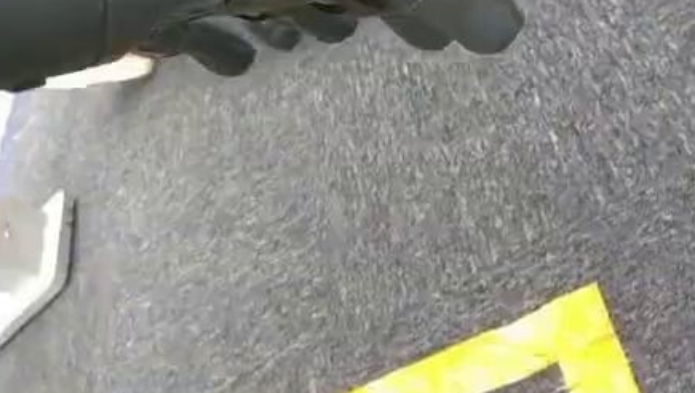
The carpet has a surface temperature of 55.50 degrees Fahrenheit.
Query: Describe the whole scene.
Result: The view looks down at a grey, flecked carpet with a strip of bright yellow material forming a corner at the bottom. A black robotic hand or gripper reaches in along the top edge. Pale, angular objects are partly visible at the left side.
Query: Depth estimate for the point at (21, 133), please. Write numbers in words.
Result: One hundred seventy-nine centimetres
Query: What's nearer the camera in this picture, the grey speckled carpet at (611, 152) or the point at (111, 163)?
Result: The grey speckled carpet at (611, 152)
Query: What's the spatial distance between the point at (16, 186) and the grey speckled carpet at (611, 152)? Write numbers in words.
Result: One hundred forty-nine centimetres
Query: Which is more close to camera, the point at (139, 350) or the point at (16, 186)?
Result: The point at (139, 350)
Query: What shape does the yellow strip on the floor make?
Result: It makes an angled corner, like part of a rectangular outline.
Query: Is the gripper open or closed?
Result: The gripper looks open, with its fingers extended and nothing visible in its grasp.
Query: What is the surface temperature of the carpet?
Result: The carpet's surface temperature is 55.50 degrees Fahrenheit.
